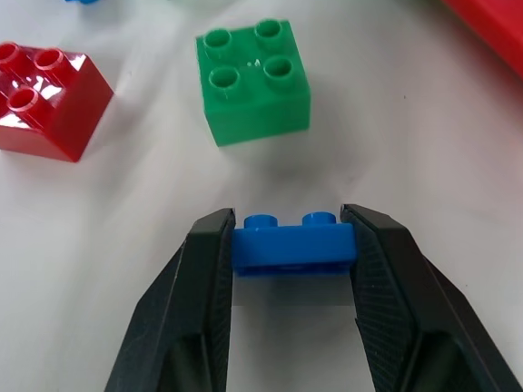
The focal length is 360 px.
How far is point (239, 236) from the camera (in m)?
0.089
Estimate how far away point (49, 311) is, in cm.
10.8
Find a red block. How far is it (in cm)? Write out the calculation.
Pixel: (47, 94)
Endpoints: (36, 154), (55, 49)
Size in the image = sqrt((55 - 36)^2 + (154 - 49)^2) = 107 px
Physical size ≈ 3.6 cm
Distance = focal length * physical size / size in the image = 360 * 3.6 / 107 = 12.1 cm
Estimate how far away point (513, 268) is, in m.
0.102
